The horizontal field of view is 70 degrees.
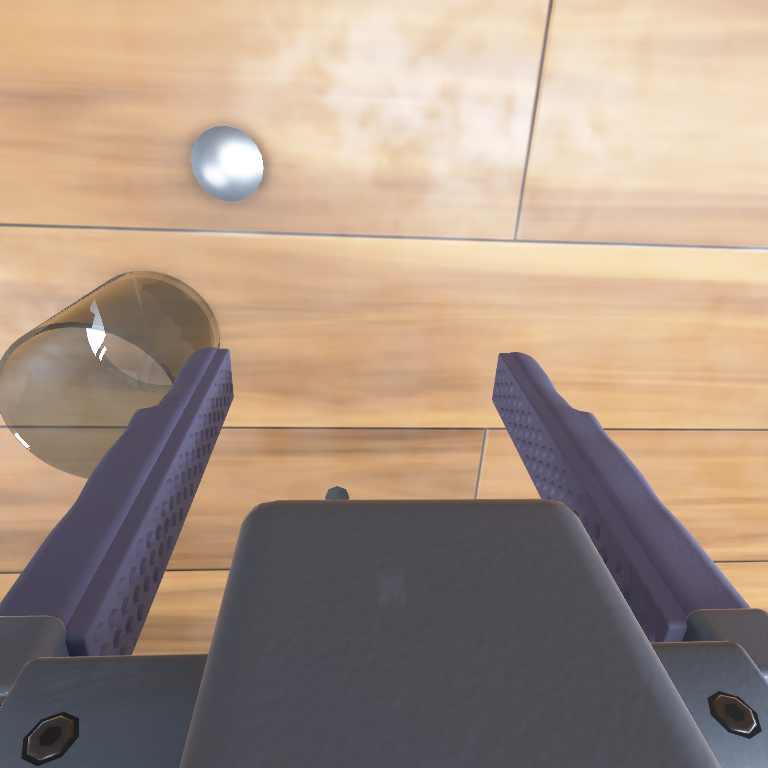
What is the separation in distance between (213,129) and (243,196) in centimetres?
3.7

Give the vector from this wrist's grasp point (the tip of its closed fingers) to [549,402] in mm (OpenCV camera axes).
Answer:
(47, 8, -31)

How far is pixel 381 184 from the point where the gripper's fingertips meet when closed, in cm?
19.5

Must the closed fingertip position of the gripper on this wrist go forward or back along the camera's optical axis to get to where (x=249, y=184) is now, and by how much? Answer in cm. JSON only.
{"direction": "forward", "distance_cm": 14.2}

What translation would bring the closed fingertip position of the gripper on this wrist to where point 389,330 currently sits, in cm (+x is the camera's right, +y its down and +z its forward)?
(0.9, -3.3, 20.0)

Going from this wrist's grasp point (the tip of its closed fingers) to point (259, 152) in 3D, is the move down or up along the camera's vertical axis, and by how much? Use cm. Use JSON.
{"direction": "up", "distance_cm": 12.7}

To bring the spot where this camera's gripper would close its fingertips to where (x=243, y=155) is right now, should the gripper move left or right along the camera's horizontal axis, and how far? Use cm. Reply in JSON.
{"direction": "left", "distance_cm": 7.2}

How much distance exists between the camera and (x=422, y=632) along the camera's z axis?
37 mm

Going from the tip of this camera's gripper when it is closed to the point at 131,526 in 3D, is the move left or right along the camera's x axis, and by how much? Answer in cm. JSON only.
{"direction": "left", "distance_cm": 3.7}

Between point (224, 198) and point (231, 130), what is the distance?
0.120 ft

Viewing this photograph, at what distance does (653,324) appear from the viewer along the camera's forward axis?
0.379m

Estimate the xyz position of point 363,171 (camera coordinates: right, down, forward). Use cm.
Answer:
(-1.2, -12.6, 32.1)

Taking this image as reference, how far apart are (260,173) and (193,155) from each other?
0.037m

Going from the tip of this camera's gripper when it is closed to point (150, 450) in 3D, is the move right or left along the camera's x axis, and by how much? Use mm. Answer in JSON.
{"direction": "left", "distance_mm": 42}

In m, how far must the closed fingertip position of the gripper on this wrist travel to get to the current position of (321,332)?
0.203

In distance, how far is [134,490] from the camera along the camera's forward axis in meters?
0.099

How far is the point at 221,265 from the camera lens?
0.341 meters

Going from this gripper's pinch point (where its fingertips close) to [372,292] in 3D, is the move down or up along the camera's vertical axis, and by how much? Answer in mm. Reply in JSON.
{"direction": "up", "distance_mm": 57}

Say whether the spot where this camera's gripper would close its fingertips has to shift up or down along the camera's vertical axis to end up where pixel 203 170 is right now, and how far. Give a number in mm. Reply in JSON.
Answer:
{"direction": "up", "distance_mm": 117}

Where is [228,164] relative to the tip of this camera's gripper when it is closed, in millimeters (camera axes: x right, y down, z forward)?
(-81, -120, 135)
